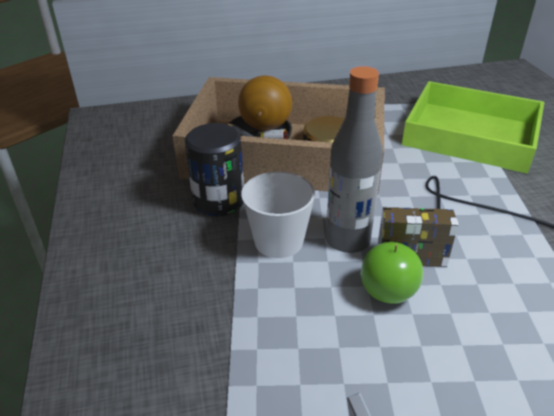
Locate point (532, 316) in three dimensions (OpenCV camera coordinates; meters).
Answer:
(0.286, 0.121, 0.594)

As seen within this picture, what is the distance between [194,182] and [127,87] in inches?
22.18

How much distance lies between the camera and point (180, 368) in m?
0.55

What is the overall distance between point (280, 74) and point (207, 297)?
74.9cm

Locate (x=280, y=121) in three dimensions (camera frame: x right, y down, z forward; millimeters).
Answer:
(5, -131, 811)

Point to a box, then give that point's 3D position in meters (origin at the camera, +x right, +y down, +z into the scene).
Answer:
(421,232), at (0.169, 0.029, 0.623)

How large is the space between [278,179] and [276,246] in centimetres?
8.9

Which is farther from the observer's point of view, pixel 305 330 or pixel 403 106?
pixel 403 106

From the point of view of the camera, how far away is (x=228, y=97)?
0.92 meters

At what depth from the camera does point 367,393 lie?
0.52 m

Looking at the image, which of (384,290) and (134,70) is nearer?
(384,290)

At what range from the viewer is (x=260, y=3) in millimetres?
1130

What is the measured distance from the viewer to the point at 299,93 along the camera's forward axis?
89.4 cm

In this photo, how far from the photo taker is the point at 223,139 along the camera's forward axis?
0.69 m

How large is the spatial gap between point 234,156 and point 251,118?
0.14 m

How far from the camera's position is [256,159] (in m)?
0.77

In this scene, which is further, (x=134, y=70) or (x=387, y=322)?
(x=134, y=70)

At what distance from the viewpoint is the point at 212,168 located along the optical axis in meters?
0.68

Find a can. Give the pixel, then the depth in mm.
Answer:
[215,168], 684 mm
